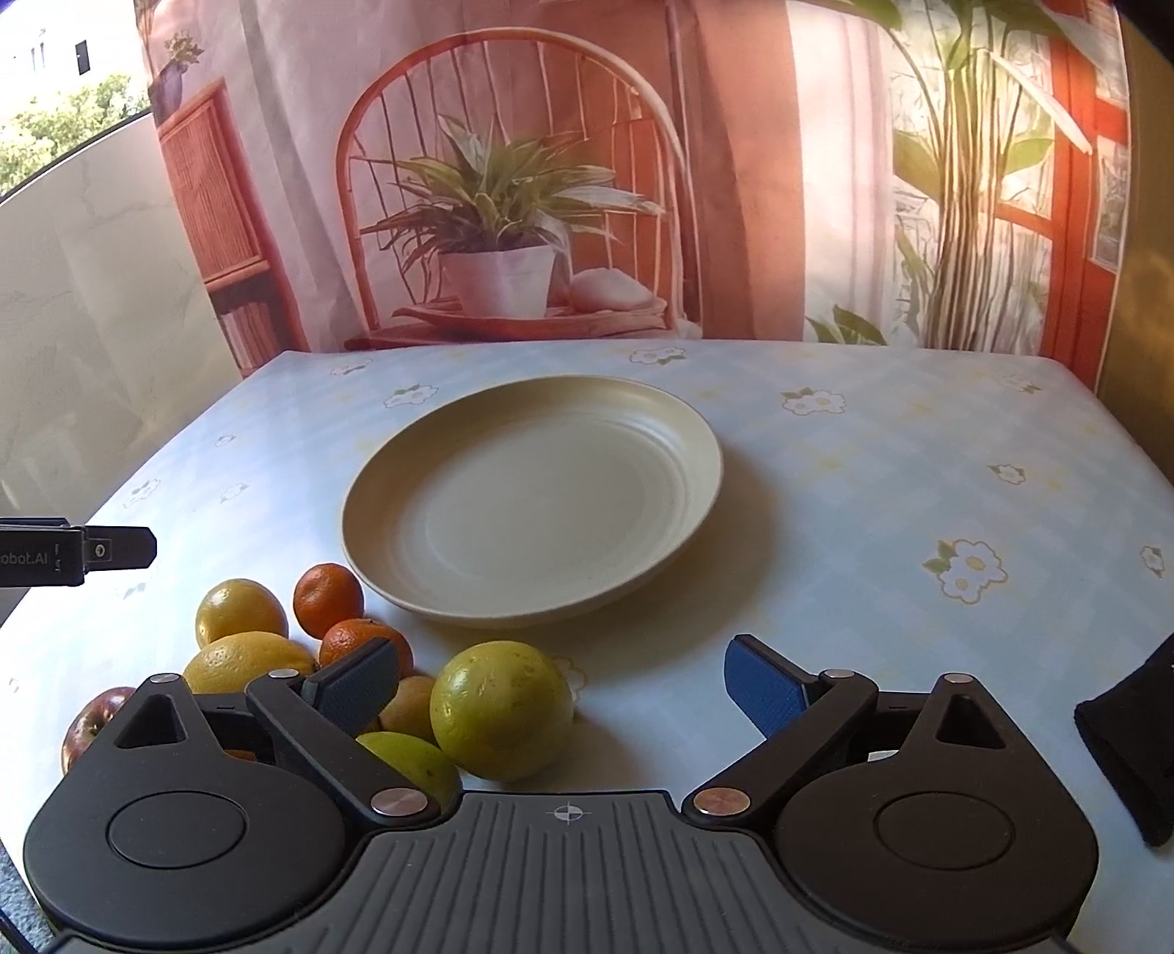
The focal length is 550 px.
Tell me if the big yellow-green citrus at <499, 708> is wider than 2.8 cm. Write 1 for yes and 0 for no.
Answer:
1
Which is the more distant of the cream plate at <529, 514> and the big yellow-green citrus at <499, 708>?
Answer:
cream plate
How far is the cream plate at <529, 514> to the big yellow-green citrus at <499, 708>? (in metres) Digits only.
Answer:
0.136
